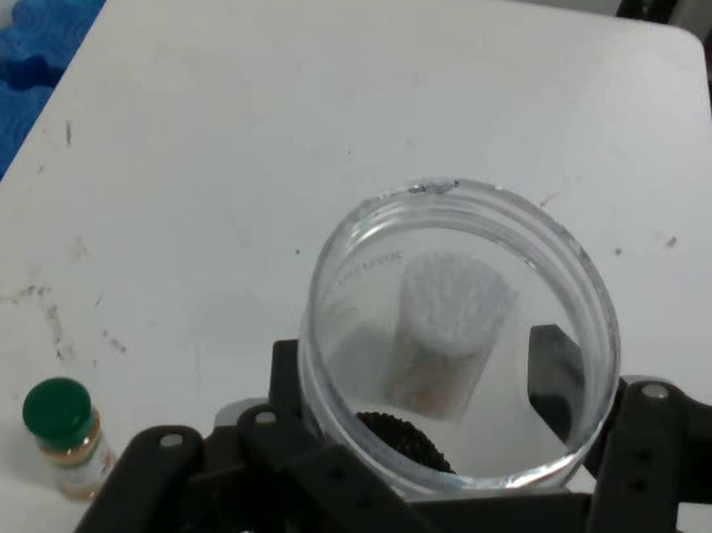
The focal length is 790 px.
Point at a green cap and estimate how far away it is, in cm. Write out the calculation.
Location: (56, 413)
Edges: (50, 379), (64, 449)
Apparent size = sqrt((64 - 50)^2 + (449 - 379)^2) = 71 px
Actual size ≈ 4.0 cm
Depth = focal length * actual size / apparent size = 790 * 4.0 / 71 = 44.5 cm
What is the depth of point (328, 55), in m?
0.764
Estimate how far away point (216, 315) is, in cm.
59.2
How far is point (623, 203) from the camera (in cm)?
66.4
